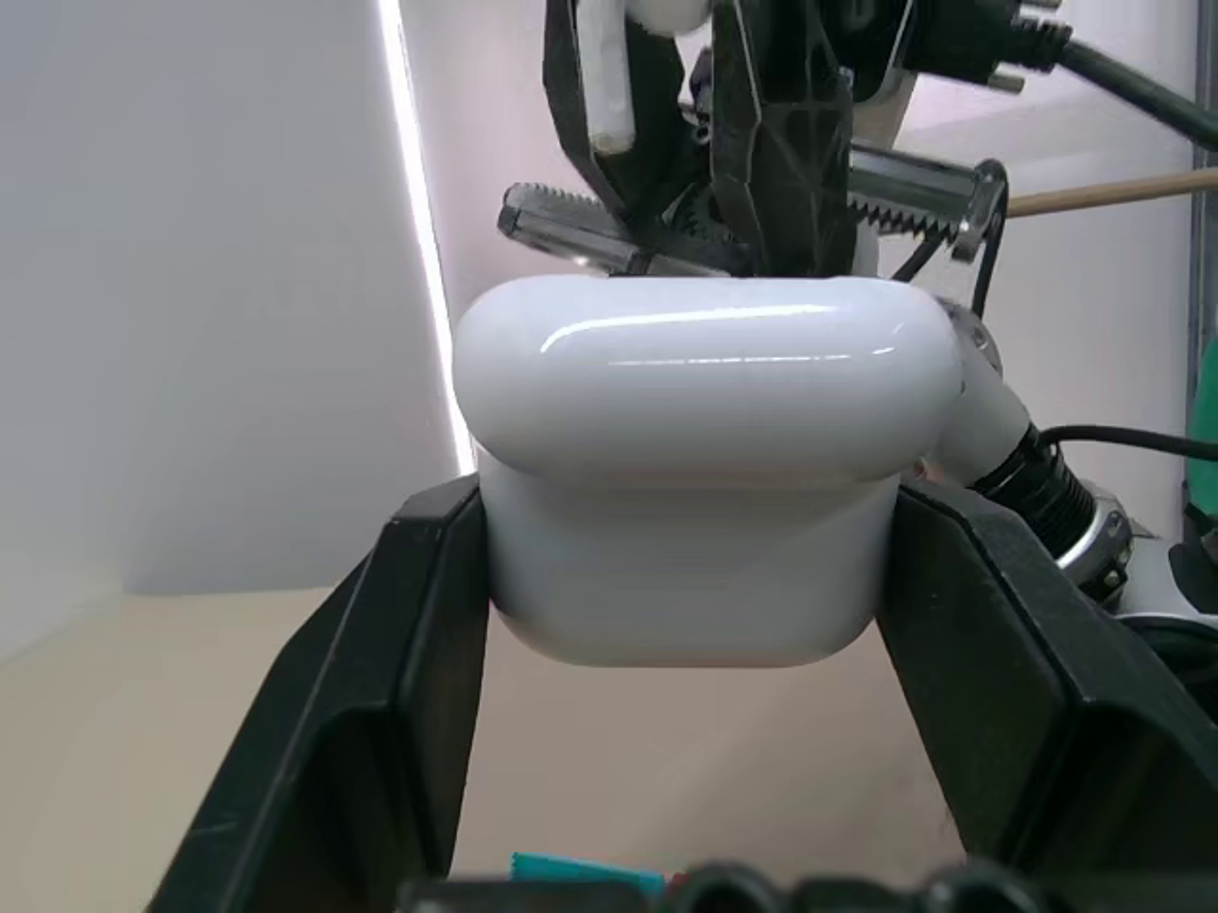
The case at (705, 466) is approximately 4.4 centimeters in width.
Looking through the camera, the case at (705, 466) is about 7.4 centimeters away.
